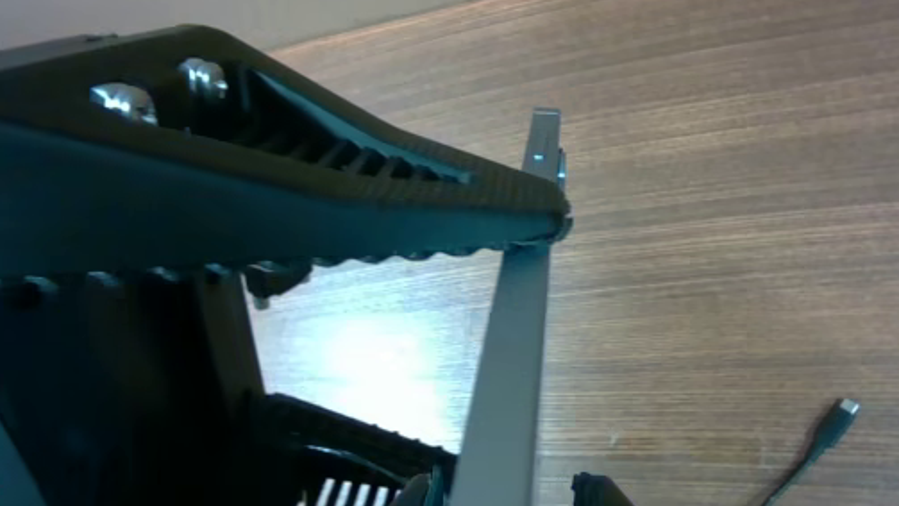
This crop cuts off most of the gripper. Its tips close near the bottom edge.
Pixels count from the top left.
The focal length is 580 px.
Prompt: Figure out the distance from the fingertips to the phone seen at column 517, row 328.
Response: 30 mm

